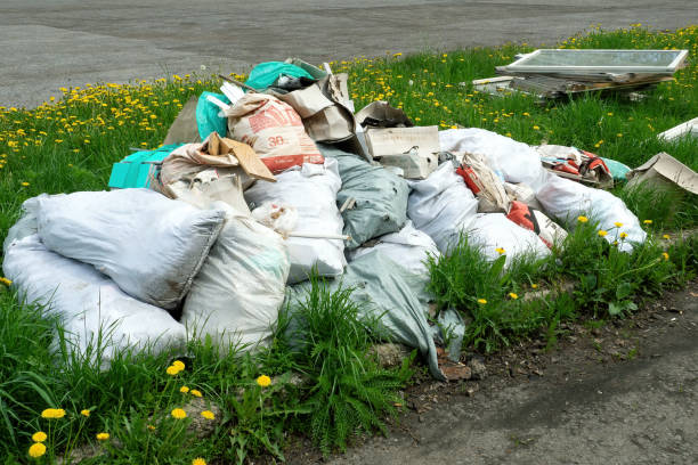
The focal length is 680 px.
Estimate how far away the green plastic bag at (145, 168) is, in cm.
350.8
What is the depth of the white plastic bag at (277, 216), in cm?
295.7
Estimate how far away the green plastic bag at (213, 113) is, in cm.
380.5
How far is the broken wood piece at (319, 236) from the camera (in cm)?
288.5
